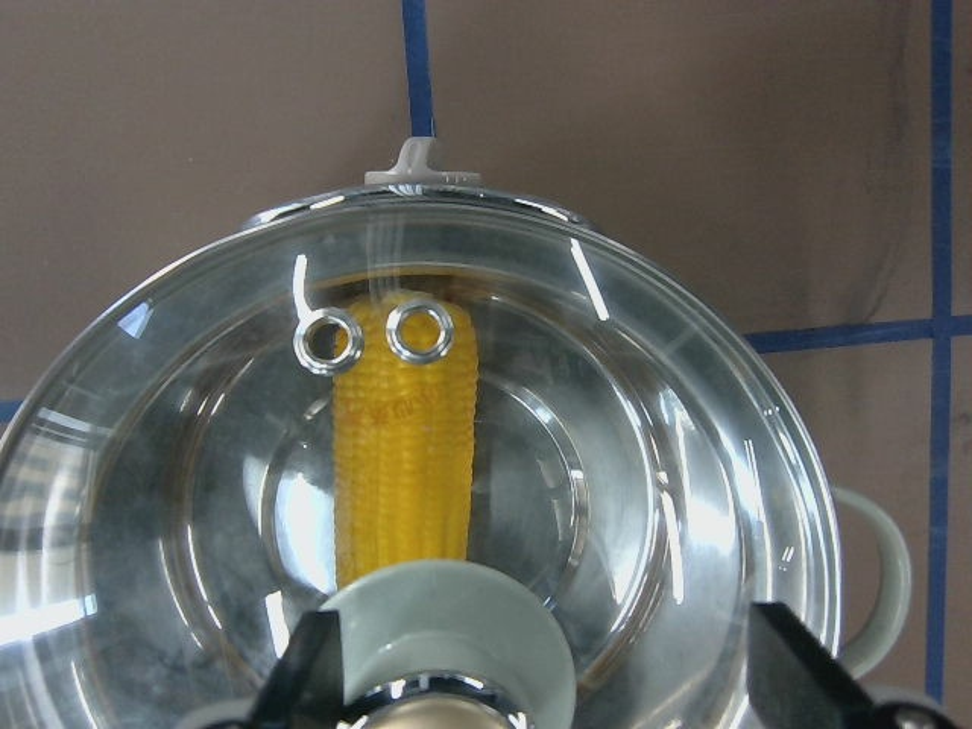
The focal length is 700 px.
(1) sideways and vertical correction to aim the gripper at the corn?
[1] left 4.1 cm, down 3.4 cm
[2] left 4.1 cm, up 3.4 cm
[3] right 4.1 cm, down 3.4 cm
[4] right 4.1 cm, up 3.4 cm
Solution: 2
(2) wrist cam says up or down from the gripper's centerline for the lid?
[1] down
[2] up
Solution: 2
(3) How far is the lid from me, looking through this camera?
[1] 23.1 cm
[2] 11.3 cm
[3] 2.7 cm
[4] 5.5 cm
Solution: 1
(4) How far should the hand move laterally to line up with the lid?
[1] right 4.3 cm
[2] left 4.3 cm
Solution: 2
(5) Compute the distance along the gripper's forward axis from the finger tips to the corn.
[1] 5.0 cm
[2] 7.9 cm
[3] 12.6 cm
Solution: 2
